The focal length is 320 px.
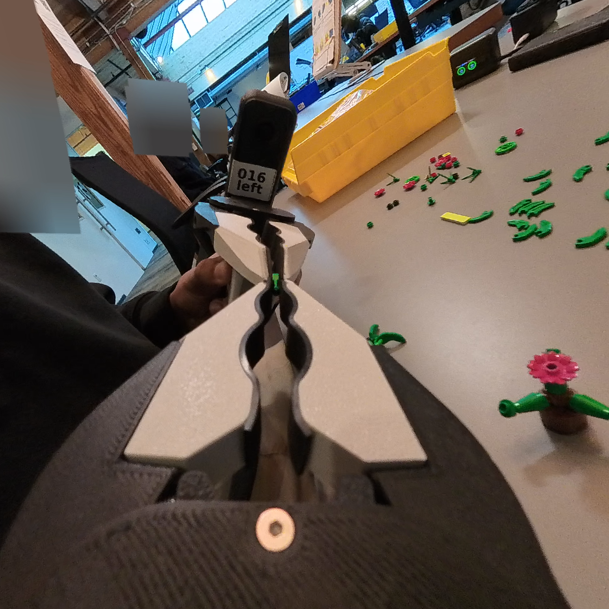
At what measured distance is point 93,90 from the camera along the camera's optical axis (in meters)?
1.535

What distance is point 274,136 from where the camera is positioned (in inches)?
9.94

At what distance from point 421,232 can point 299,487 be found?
25.9cm

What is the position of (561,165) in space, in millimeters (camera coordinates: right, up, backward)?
(219, 120, -297)

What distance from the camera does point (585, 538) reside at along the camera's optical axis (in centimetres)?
12.1

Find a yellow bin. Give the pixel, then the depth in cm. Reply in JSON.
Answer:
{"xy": [370, 132], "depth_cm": 52.9}

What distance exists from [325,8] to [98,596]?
1.631 metres

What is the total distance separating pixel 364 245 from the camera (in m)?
0.372

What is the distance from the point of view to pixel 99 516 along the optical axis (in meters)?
0.051

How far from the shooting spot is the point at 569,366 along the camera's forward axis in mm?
132

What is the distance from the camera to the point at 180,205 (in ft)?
6.059

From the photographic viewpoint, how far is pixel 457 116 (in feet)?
1.755

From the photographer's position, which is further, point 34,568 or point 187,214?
point 187,214

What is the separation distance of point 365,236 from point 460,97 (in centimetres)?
41.9

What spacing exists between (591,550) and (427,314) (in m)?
0.146

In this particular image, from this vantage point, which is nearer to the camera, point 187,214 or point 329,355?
point 329,355

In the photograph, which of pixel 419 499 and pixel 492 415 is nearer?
pixel 419 499

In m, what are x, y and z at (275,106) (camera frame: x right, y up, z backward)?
(-0.022, 0.147, -0.237)
